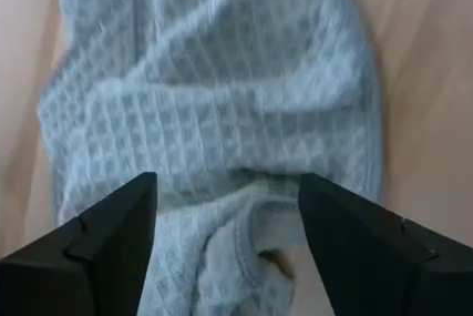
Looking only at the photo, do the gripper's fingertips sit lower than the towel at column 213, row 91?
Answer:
yes
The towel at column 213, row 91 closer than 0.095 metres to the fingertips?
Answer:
yes
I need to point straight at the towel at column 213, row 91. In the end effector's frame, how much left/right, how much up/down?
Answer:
0.006 metres to the left, 0.021 metres up
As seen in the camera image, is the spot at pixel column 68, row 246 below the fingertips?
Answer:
yes
